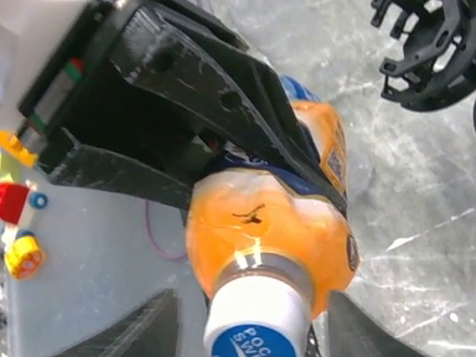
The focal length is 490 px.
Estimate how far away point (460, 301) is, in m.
0.435
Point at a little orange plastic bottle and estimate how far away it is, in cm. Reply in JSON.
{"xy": [269, 244], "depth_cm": 15.5}
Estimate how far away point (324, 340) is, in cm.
49.2
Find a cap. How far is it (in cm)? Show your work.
Location: (258, 316)
Edge pixels: (207, 324), (305, 342)
Size in the image = sqrt((305 - 207)^2 + (342 - 324)^2) = 100 px
Real size ≈ 2.8 cm
Depth = focal length * real size / size in the image = 490 * 2.8 / 100 = 13.7 cm
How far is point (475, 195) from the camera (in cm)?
45.1
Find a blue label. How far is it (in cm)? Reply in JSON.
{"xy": [253, 356], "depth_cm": 13.7}
